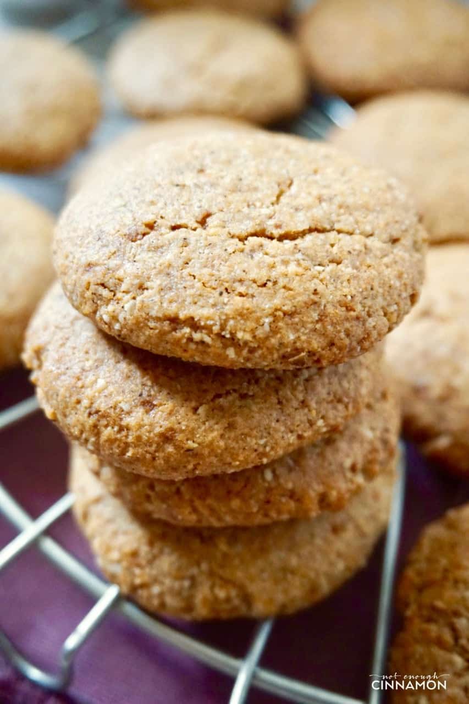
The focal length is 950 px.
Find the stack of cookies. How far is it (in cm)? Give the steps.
Pixel: (228, 367)
Edge pixels: (214, 616), (242, 135)
Size in pixels = √((242 - 214)² + (616 - 135)²) = 482 px
Physical size ≈ 8.3 cm
Distance = focal length × physical size / size in pixels = 950 × 8.3 / 482 = 16.4 cm
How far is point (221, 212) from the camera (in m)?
0.157
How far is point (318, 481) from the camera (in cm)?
17.5
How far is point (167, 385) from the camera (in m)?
0.160
